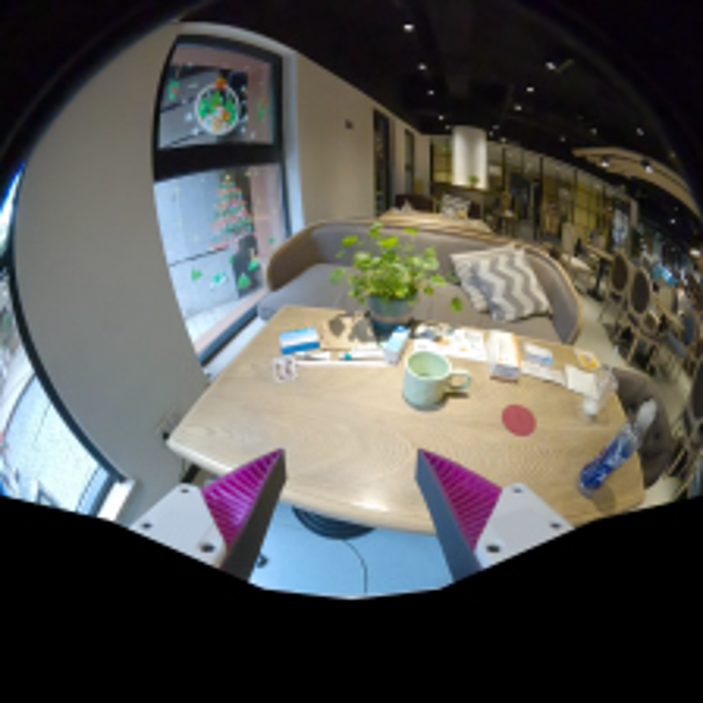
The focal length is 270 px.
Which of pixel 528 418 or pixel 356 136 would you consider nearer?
pixel 528 418

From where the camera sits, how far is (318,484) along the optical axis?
1.424 feet

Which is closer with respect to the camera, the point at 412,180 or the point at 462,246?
the point at 462,246

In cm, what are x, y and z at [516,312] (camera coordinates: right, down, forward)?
(88.5, -20.5, 129.1)

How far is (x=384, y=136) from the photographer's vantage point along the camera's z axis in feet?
11.32

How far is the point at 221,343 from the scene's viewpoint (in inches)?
55.57

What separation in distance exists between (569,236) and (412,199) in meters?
2.45

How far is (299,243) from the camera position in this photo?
163.9 cm

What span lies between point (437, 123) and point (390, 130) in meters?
1.81

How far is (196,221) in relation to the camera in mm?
1096

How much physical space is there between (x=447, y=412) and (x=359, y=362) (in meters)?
0.26

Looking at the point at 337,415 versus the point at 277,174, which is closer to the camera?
the point at 337,415

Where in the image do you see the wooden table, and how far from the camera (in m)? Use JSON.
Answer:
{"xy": [315, 440], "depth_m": 0.511}

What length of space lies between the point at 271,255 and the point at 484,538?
160.0 centimetres

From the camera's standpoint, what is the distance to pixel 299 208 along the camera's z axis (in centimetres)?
184.0

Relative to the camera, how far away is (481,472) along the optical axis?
0.43 m

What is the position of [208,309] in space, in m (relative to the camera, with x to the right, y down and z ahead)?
(-0.793, -0.225, 1.347)

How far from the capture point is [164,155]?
734 mm
